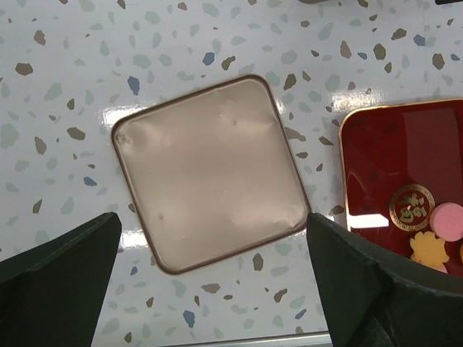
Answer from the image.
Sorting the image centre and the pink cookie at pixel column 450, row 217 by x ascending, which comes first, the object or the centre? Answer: The centre
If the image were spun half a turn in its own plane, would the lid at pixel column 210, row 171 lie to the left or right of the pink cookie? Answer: Right
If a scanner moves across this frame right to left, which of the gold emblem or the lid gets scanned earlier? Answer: The gold emblem
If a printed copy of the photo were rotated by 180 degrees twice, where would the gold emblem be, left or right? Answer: Right
